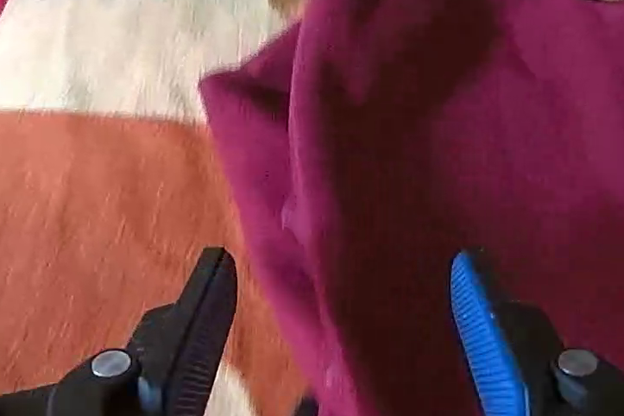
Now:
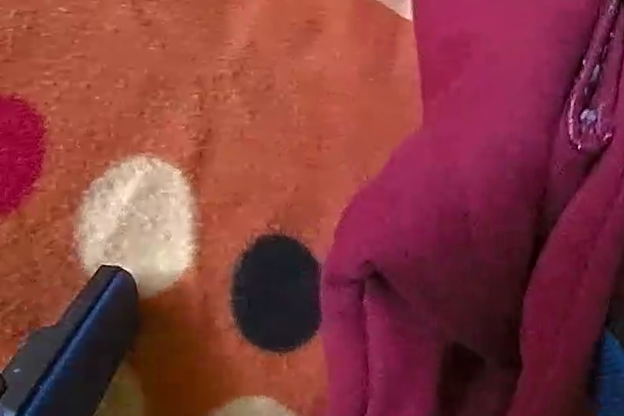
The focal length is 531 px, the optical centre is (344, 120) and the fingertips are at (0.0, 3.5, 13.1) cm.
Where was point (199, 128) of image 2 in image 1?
[235, 327]
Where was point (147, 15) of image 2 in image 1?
[164, 251]
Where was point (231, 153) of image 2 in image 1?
[263, 336]
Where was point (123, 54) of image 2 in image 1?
[160, 293]
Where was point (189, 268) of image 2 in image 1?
out of view
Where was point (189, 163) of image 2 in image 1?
[237, 359]
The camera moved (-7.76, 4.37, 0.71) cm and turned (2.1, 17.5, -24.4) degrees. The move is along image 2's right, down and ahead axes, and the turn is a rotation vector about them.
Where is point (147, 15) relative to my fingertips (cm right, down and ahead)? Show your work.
In image 1: (164, 251)
Lens distortion: noticeable, but triangulation still works here
Without the rotation = (164, 251) rotated by (-2.1, -17.5, 24.4) degrees = (-97, 156)
Disparity in x = -97 - 147 = -244 px
Pixels from centre = -97 - 344 = -441 px
Depth = (focal length * move right - pixels from centre * move ahead) / disparity = (531 * (-7.76) - (-441) * 0.71) / (-244) = (-4120.56 - (-313.11)) / (-244) = -3807.45 / (-244) = 15.6 cm
Right of the camera ≈ -6.2 cm
Down from the camera ≈ -3.3 cm
From the fingertips = (right, down, depth) - fingertips = (-6.2, -3.3, 15.6) - (0.0, 3.5, 13.1) = (-6.2, -6.8, 2.5) cm
Between the fingers? no
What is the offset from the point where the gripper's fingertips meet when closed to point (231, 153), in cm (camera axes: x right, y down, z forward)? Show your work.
In image 1: (263, 336)
Lens distortion: noticeable, but triangulation still works here
Without the rotation = (263, 336) rotated by (-2.1, -17.5, 24.4) degrees = (-19, 290)
Disparity in x = -19 - 231 = -250 px
Pixels from centre = -19 - 344 = -363 px
Depth = (focal length * move right - pixels from centre * move ahead) / disparity = (531 * (-7.76) - (-363) * 0.71) / (-250) = (-4120.56 - (-257.73)) / (-250) = -3862.83 / (-250) = 15.5 cm
Right of the camera = (x - centre x) * depth / focal length = (231 - 344) * 15.5 / 531 = -3.3 cm
Down from the camera = (y - centre y) * depth / focal length = (153 - 120) * 15.5 / 531 = 1.0 cm
From the fingertips = (right, down, depth) - fingertips = (-3.3, 1.0, 15.5) - (0.0, 3.5, 13.1) = (-3.3, -2.5, 2.4) cm
Between the fingers? no
